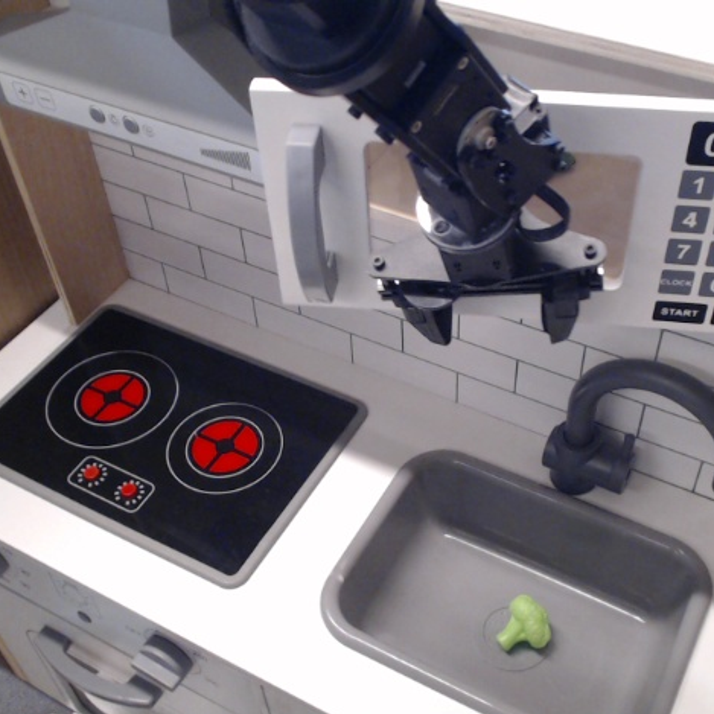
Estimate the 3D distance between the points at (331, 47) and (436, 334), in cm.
23.6
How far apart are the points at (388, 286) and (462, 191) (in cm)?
10.7
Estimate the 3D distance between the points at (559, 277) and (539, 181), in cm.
7.0
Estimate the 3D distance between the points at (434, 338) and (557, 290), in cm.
7.3
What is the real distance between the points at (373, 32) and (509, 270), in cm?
17.8
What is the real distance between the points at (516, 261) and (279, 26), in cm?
20.1
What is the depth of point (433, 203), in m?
0.353
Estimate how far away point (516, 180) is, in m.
0.328
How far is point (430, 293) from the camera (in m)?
0.421
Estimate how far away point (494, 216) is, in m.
0.352
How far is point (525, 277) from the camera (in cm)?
39.4
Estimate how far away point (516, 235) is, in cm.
40.3
